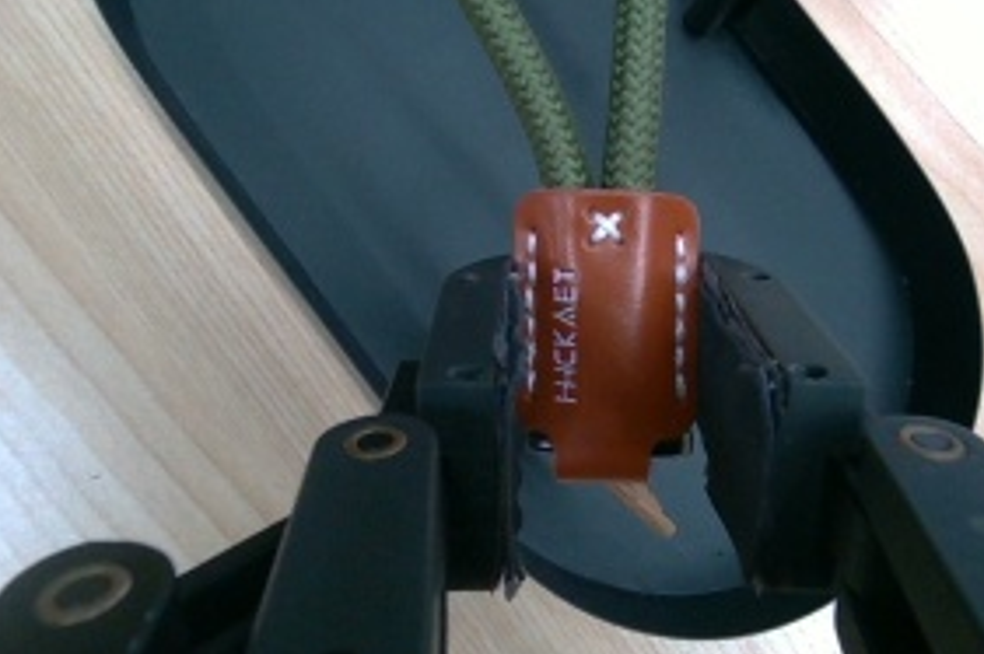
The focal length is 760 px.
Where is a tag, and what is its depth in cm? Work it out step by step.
Location: (600, 239)
Opposite edges: (607, 190), (607, 477)
Span in the image = 477 - 190 = 287 px
Actual span ≈ 3.1 cm
Depth = focal length * actual span / span in the image = 760 * 3.1 / 287 = 8.2 cm
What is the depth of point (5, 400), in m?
0.20
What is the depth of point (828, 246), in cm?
23.2
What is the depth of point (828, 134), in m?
0.23
